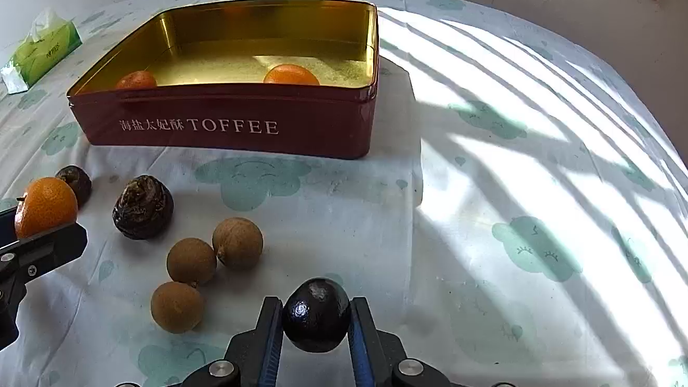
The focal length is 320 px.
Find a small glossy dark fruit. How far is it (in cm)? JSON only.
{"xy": [317, 315], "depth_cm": 10.6}
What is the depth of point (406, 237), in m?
0.16
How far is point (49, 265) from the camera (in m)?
0.11
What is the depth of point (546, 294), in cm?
14.2
